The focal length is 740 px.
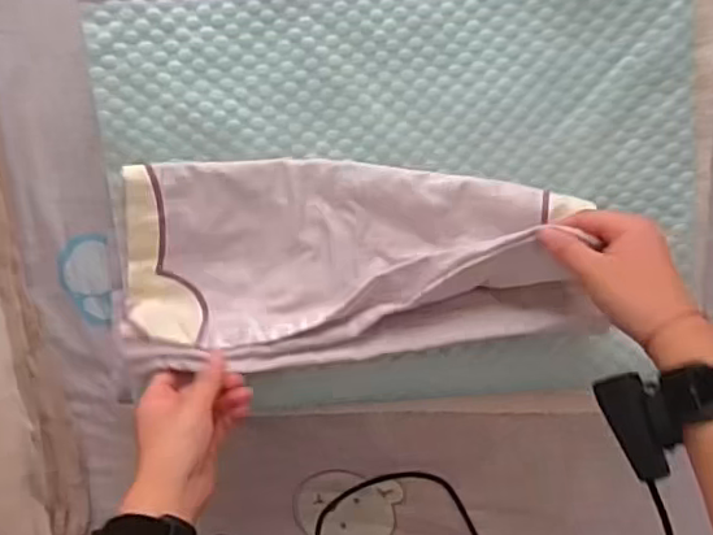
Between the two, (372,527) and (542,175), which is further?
(372,527)

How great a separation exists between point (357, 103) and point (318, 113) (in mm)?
35

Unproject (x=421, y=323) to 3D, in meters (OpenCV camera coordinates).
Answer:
(0.052, 0.045, 0.596)

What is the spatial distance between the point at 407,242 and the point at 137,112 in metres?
0.248

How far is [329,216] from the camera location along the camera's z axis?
2.061ft

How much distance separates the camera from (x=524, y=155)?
2.150 feet

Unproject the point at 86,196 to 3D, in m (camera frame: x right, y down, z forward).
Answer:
(-0.256, -0.067, 0.703)

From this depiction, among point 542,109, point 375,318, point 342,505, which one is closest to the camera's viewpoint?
point 375,318

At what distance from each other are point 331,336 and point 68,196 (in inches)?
11.82

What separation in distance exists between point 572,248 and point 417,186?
0.503ft

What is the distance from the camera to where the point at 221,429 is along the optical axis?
582 millimetres

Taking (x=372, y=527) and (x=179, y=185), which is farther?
(x=372, y=527)

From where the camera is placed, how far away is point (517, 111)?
2.134 feet

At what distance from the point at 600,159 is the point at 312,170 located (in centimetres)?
25.1

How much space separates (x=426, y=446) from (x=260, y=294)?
257mm

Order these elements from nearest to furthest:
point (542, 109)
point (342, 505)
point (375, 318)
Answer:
point (375, 318) → point (542, 109) → point (342, 505)

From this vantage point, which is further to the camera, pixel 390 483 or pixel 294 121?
pixel 390 483

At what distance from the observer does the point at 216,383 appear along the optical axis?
0.570 metres

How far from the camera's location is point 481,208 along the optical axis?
62.5 cm

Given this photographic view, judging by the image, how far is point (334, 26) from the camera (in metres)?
0.629

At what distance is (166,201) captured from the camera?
612 mm

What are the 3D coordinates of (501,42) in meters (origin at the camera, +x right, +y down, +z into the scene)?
(0.125, -0.194, 0.643)

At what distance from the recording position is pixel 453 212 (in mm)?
627
